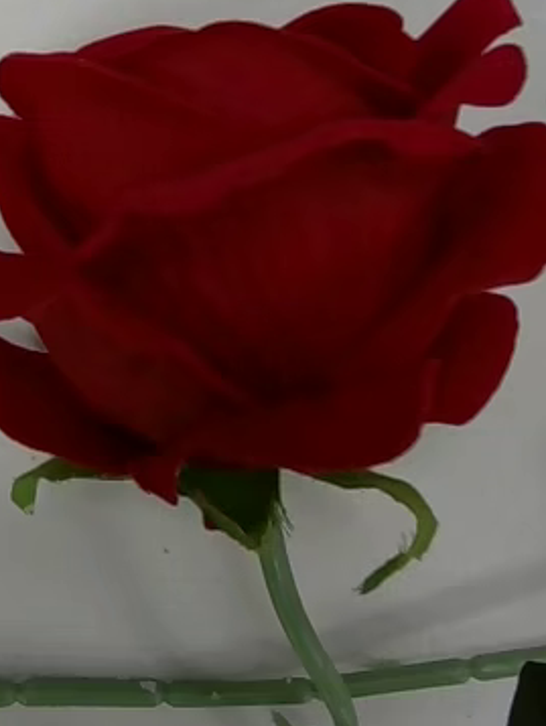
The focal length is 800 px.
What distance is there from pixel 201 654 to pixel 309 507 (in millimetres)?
42

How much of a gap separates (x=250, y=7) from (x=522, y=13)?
0.051m

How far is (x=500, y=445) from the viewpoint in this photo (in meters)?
0.176

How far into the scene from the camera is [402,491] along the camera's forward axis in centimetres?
17.6

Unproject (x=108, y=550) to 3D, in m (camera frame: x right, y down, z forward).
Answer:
(-0.035, 0.039, 0.168)

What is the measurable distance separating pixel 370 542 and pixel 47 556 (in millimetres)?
69

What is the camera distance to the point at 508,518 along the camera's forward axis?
18.2 centimetres

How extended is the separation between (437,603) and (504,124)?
10.4cm

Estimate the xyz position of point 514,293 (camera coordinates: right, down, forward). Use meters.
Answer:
(0.048, -0.014, 0.165)

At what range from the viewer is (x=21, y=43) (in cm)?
13.2

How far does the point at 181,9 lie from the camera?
13.6cm

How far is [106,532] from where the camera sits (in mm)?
167

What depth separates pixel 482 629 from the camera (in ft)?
0.627

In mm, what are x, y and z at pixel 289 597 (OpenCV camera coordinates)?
(3, 50, 177)

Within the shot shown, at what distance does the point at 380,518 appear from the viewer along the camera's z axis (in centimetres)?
17.7

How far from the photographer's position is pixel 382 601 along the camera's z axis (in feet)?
0.603

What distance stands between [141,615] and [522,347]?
9.8cm
